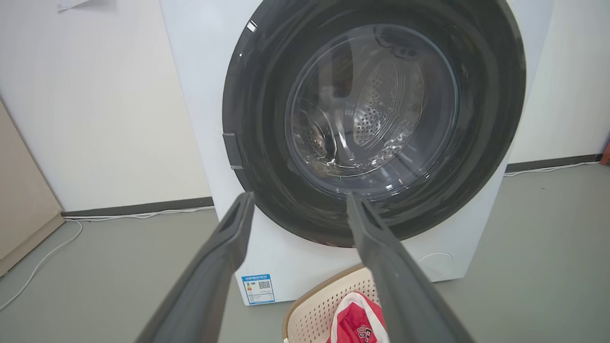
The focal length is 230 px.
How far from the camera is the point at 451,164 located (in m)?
0.47

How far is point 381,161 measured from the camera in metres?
0.48

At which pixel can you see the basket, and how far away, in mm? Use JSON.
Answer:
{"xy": [309, 315], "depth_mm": 519}

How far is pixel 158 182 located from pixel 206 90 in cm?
90.0

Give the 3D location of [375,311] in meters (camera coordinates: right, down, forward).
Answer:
(0.158, 0.295, 0.521)

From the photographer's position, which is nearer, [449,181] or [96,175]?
[449,181]

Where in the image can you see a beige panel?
(18,200)

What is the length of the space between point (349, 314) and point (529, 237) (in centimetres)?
74.0

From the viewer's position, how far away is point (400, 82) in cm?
41.3

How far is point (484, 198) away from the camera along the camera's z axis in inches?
20.90

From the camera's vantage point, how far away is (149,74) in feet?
2.83

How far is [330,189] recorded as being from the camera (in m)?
0.48

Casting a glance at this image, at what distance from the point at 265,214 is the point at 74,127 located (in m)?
1.04

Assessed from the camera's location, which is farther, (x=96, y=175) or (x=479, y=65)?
(x=96, y=175)

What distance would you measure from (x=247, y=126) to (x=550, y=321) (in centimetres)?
83.6

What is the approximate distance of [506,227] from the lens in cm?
84.5

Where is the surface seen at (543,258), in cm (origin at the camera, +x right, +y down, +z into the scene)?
(75.5, 24.7, 70.5)

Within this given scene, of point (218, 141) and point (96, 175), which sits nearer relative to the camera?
point (218, 141)

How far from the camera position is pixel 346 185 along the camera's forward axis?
0.48m
